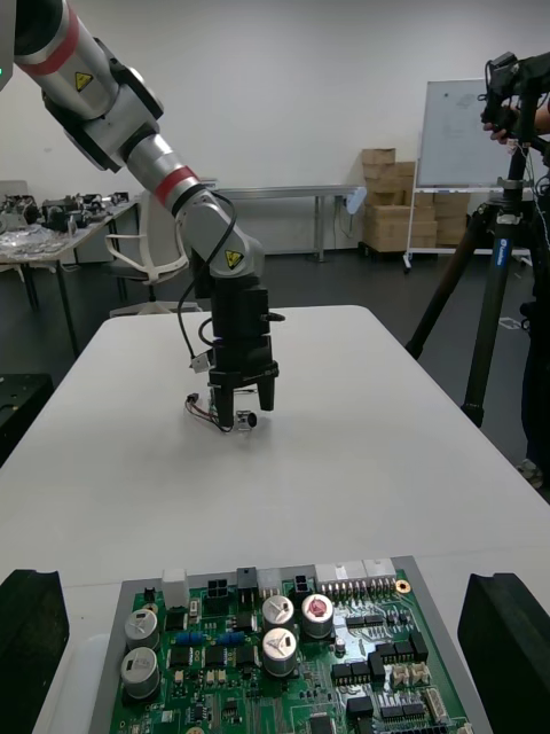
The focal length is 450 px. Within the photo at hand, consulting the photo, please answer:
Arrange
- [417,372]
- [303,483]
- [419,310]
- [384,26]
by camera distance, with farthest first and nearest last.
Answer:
[384,26] → [419,310] → [417,372] → [303,483]

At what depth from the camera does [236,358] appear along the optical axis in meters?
0.652

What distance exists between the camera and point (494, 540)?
0.494 meters

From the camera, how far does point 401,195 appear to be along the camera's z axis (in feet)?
14.814

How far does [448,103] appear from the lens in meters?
3.907

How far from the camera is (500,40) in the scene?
424.8 cm

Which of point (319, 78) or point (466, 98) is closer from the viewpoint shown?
point (466, 98)

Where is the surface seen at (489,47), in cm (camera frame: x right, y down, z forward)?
(211.8, -307.2, 426.6)

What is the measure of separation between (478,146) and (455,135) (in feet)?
0.755

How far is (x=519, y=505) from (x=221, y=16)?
193.42 inches

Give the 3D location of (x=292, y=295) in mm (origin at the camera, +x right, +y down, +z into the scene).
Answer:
(202, -613, 3793)

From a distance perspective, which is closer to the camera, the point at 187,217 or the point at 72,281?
the point at 187,217

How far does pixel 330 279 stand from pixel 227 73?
2.165 m

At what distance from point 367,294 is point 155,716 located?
3755 mm

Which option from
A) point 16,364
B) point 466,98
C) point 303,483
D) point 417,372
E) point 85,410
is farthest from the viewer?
point 466,98

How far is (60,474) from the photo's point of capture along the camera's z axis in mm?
612

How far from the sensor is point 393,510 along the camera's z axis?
0.540 m

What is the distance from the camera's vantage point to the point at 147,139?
0.623 metres

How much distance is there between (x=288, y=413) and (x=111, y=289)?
386.4 centimetres

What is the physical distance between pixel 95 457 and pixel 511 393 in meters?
2.289

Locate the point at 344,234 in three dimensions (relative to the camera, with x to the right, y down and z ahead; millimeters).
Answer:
(827, -1463, 4924)

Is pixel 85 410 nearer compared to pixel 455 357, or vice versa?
pixel 85 410

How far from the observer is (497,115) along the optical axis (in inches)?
37.01
